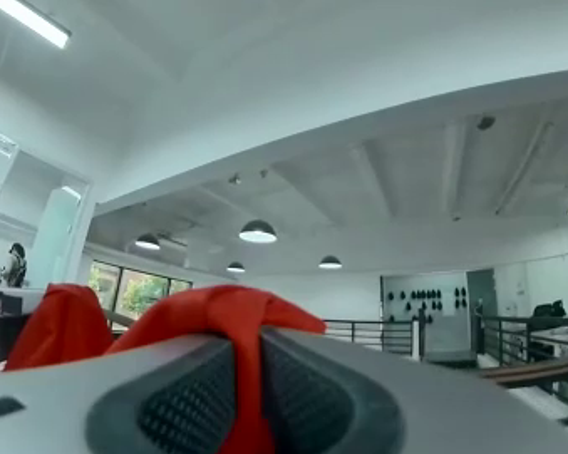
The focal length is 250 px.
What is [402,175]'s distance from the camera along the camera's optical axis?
486.3 centimetres

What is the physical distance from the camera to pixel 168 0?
1798 millimetres

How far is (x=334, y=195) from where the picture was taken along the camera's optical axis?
5.781 m

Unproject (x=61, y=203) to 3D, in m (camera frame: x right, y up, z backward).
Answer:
(-2.760, 0.238, -2.429)

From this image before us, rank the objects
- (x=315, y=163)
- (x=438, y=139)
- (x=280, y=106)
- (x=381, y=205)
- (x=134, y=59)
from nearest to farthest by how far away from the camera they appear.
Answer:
(x=280, y=106) → (x=134, y=59) → (x=438, y=139) → (x=315, y=163) → (x=381, y=205)

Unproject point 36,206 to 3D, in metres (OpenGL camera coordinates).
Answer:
(-2.976, 0.176, -2.202)

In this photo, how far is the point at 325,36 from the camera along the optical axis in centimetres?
167.7

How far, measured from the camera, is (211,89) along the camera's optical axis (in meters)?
2.221

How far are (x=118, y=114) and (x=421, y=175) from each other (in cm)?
551.9

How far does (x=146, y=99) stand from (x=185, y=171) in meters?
2.053

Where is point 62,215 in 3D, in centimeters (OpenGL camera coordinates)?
(-271.0, 8.9, -242.5)

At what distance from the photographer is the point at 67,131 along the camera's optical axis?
241.1 centimetres

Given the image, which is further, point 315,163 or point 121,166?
point 315,163

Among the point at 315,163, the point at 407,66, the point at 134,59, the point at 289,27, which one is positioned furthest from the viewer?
the point at 315,163

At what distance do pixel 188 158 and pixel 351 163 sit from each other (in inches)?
133.14

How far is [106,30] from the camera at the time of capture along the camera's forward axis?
6.304 ft

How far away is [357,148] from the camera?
4111mm

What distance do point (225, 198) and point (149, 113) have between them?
3.031 metres

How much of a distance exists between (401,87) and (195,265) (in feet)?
19.861

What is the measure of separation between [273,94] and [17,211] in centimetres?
318.8

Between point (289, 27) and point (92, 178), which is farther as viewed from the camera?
point (92, 178)

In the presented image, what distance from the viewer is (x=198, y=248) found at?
634.8cm

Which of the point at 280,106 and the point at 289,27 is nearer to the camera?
the point at 280,106
